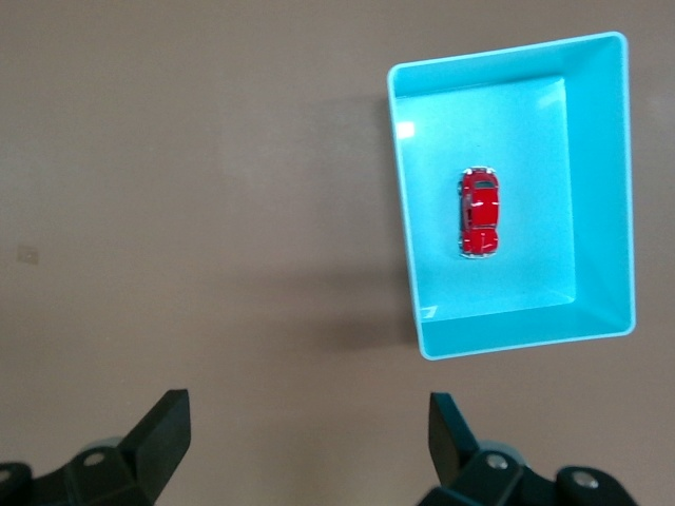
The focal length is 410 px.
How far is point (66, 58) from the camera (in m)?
0.51
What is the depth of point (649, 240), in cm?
53.1
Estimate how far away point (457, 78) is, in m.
0.47
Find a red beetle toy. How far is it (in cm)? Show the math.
Pixel: (478, 214)
Edge pixels: (479, 168), (481, 255)
Span in pixels = √((481 - 479)² + (255 - 168)²) = 87 px
Physical span ≈ 10.9 cm
Distance from the camera = focal length · physical span / span in pixels = 410 · 10.9 / 87 = 51.4 cm
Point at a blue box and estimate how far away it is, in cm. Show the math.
Pixel: (602, 190)
Edge pixels: (504, 49), (540, 344)
Span in pixels = √((540 - 504)² + (344 - 49)²) = 297 px
Physical span ≈ 31.8 cm
Distance from the camera = focal length · physical span / span in pixels = 410 · 31.8 / 297 = 43.9 cm
